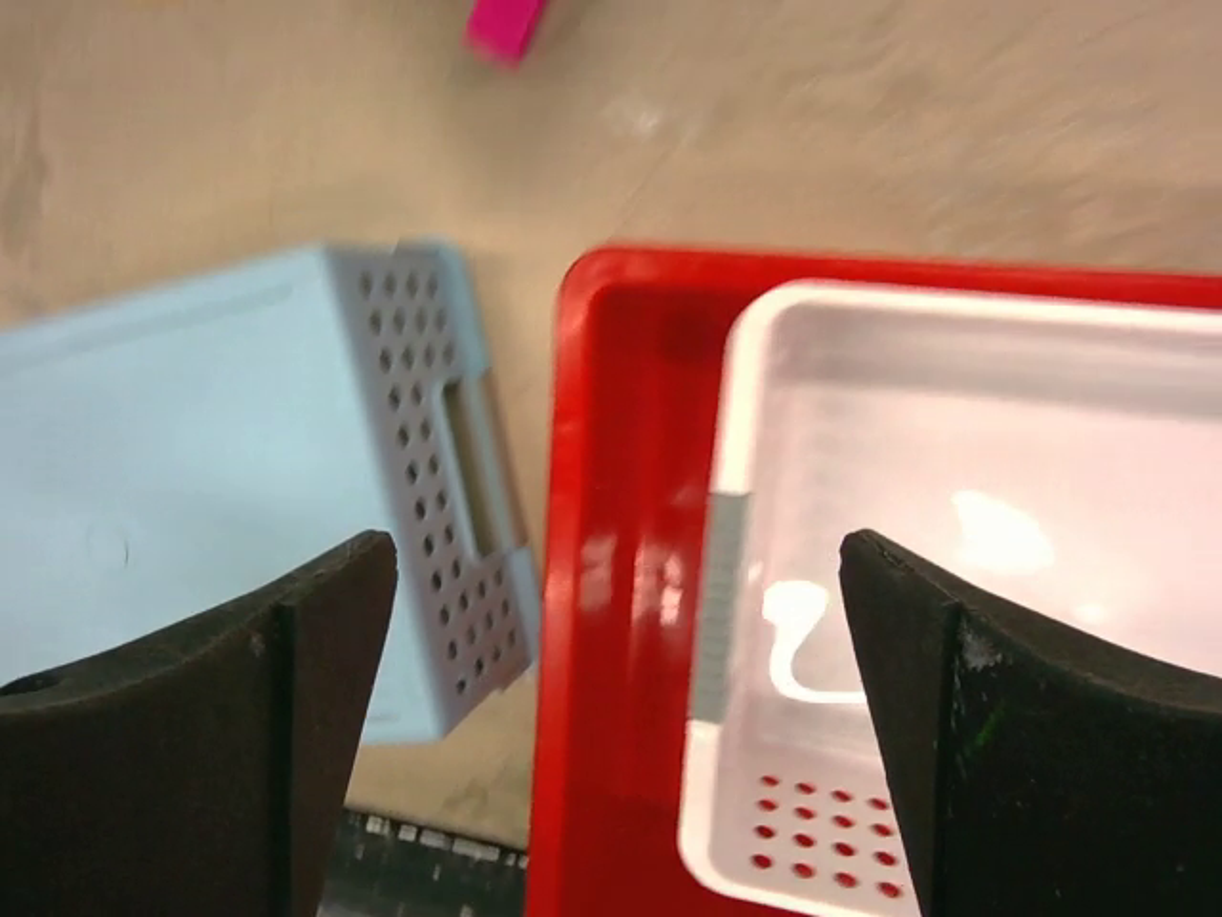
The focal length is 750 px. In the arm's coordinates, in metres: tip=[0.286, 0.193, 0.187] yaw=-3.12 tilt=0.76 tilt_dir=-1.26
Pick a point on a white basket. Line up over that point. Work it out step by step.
White basket: at (1024, 440)
Going straight down, the gripper lands at: (732, 437)
Error right in the picture ≈ 0.113 m
Error up in the picture ≈ 0.003 m
Picture right, in the arm's axes = (cos(yaw), sin(yaw)) = (cos(-3.12), sin(-3.12)) = (-1.000, -0.022)
Picture up, in the arm's axes = (-sin(yaw), cos(yaw)) = (0.022, -1.000)
Move = error right × picture right + error up × picture up = 0.113 × (-1.000, -0.022) + 0.003 × (0.022, -1.000) = (-0.113, -0.005) m
New position = tip + move = (0.286, 0.193) + (-0.113, -0.005) = (0.173, 0.188) m
Distance to move = √((-0.113)² + (-0.005)²) = 0.113 m
Lined up to begin with (within 0.02 m)? 0.113 ≥ 0.02, so no
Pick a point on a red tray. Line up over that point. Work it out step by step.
Red tray: at (646, 314)
Going straight down, the gripper lands at: (732, 437)
Error right in the picture ≈ -0.024 m
Error up in the picture ≈ 0.050 m
Picture right, in the arm's axes = (cos(yaw), sin(yaw)) = (cos(-3.12), sin(-3.12)) = (-1.000, -0.022)
Picture up, in the arm's axes = (-sin(yaw), cos(yaw)) = (0.022, -1.000)
Move = error right × picture right + error up × picture up = -0.024 × (-1.000, -0.022) + 0.050 × (0.022, -1.000) = (0.025, -0.049) m
New position = tip + move = (0.286, 0.193) + (0.025, -0.049) = (0.311, 0.144) m
Distance to move = √(0.025² + (-0.049)²) = 0.055 m
Lined up to begin with (within 0.02 m)? 0.055 ≥ 0.02, so no
